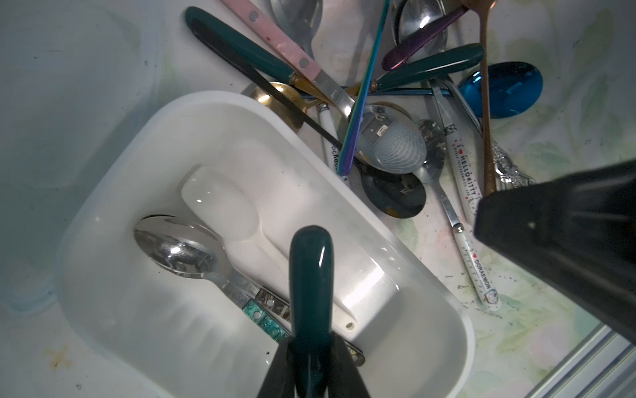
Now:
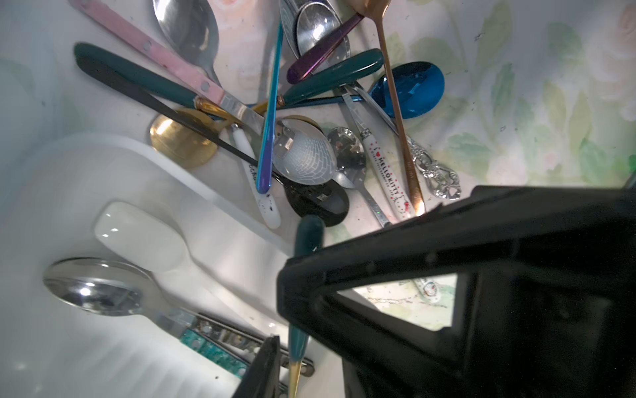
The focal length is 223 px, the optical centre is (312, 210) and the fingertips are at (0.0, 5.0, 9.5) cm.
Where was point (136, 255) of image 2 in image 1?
[215, 221]
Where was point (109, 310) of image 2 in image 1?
[189, 270]
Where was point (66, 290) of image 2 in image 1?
[154, 244]
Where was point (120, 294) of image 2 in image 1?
[200, 256]
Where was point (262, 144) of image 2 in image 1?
[349, 127]
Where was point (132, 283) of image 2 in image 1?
[210, 247]
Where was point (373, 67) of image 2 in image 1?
[470, 62]
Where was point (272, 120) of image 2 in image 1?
[362, 104]
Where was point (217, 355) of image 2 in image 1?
[275, 330]
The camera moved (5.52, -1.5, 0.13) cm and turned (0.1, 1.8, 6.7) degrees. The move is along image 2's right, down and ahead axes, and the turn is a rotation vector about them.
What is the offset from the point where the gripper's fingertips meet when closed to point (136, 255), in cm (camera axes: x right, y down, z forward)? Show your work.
In image 1: (215, 221)
Lens distortion: small
Without the rotation = (215, 221) rotated by (-0.1, -1.8, -6.7) degrees = (209, 233)
Parallax in x = 209 - 136 = 73 px
Pixels from centre = 209 - 312 = -103 px
Depth = (focal length · move right - pixels from centre · move ahead) / parallax = (223 · 5.52 - (-103) · 0.13) / 73 = (1230.96 - (-13.39)) / 73 = 1244.35 / 73 = 17.0 cm
Right of the camera ≈ -13.4 cm
Down from the camera ≈ 3.2 cm
From the fingertips = (right, down, depth) - fingertips = (-13.4, 3.2, 17.0) - (0.0, 5.0, 9.5) = (-13.4, -1.8, 7.5) cm
Between the fingers? no
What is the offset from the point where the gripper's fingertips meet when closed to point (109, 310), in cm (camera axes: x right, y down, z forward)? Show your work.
In image 1: (189, 270)
Lens distortion: small
Without the rotation = (189, 270) rotated by (-0.1, -1.8, -6.7) degrees = (188, 286)
Parallax in x = 188 - 109 = 79 px
Pixels from centre = 188 - 312 = -124 px
Depth = (focal length · move right - pixels from centre · move ahead) / parallax = (223 · 5.52 - (-124) · 0.13) / 79 = (1230.96 - (-16.12)) / 79 = 1247.08 / 79 = 15.8 cm
Right of the camera ≈ -14.4 cm
Down from the camera ≈ 6.6 cm
From the fingertips = (right, down, depth) - fingertips = (-14.4, 6.6, 15.8) - (0.0, 5.0, 9.5) = (-14.4, 1.6, 6.3) cm
Between the fingers? no
